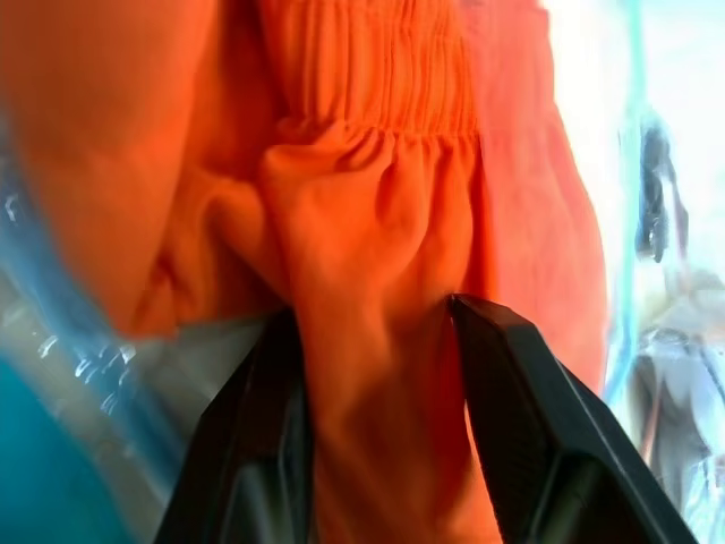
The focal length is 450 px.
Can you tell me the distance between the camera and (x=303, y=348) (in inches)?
2.86

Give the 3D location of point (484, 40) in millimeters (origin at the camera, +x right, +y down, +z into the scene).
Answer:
(32, -57, 110)

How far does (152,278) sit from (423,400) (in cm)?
5.4

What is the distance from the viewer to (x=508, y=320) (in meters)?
0.080

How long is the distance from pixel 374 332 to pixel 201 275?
1.22 inches

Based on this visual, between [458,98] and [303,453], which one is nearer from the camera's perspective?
[303,453]

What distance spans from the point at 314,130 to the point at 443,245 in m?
0.036

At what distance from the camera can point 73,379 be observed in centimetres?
7.1

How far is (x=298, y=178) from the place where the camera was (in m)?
0.076

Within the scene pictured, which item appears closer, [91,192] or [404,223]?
[91,192]

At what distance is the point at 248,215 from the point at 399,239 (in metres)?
0.029

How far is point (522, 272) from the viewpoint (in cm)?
12.2

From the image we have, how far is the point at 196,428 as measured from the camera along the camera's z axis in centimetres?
6.2

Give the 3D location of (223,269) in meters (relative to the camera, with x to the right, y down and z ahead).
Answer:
(-0.022, 0.000, 0.077)

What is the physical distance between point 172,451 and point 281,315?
0.031 metres

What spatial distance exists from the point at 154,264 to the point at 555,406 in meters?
0.063

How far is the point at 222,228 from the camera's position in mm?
73

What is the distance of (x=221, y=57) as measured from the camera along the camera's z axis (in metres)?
0.077

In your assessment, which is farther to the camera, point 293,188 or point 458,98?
point 458,98

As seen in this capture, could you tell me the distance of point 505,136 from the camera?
0.117m

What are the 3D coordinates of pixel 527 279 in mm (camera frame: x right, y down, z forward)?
(48, 2, 124)
